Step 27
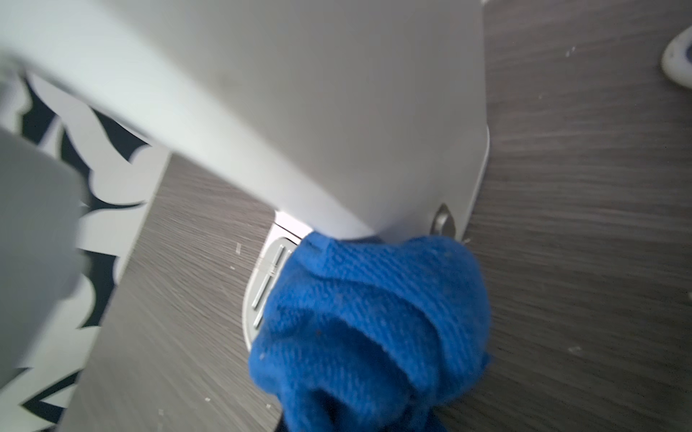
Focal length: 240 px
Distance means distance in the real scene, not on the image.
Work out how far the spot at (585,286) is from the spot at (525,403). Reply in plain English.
Around 5.3 centimeters.
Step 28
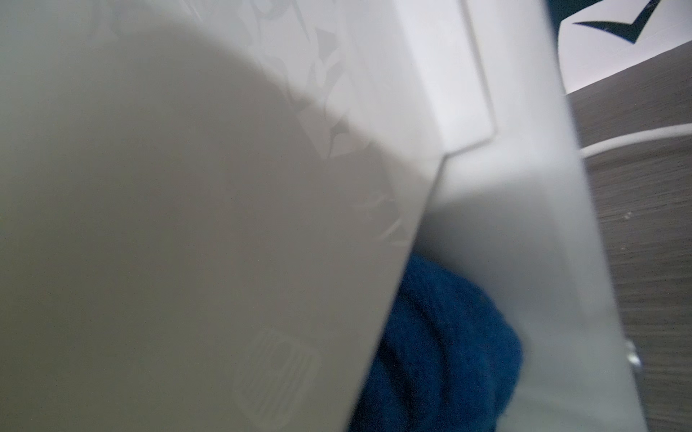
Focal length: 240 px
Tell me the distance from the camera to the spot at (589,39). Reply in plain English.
About 28.6 centimeters.
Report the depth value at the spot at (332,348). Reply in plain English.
I'd estimate 6.4 centimeters.
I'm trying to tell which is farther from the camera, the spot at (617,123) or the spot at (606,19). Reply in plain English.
The spot at (606,19), I'd say.
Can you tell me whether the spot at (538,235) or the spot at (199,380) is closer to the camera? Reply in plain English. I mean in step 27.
It looks like the spot at (538,235) is nearer.
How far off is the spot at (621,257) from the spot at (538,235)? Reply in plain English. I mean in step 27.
I'd say 2.8 centimeters.
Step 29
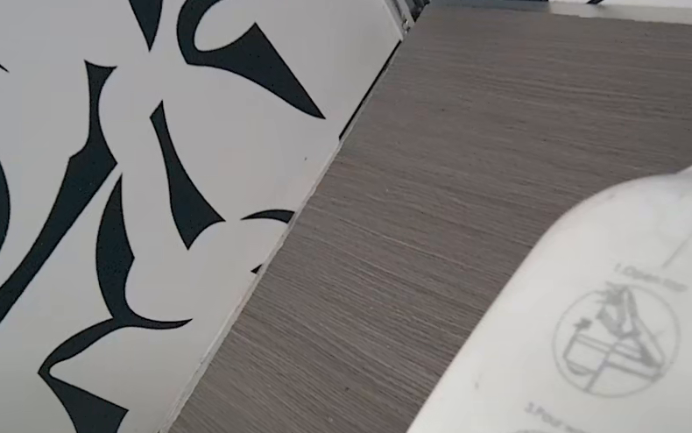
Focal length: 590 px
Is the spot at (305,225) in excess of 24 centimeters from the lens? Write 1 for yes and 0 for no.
1
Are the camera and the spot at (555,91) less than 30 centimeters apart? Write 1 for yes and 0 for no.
0
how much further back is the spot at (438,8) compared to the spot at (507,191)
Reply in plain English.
Approximately 16.2 centimeters.
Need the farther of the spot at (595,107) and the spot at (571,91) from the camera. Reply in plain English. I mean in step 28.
It would be the spot at (571,91).
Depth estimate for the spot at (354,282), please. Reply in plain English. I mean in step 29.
I'd estimate 48.3 centimeters.
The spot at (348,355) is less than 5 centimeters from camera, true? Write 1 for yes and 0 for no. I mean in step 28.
0
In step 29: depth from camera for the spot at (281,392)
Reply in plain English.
Estimated at 46.0 centimeters.
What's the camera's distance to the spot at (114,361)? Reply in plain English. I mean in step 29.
Somewhere near 52.7 centimeters.
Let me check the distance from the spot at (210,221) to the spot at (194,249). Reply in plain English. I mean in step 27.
Estimated: 3.7 centimeters.
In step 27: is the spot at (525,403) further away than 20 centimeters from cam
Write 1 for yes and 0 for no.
0
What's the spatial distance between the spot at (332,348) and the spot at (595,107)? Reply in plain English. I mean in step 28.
It comes to 36.6 centimeters.
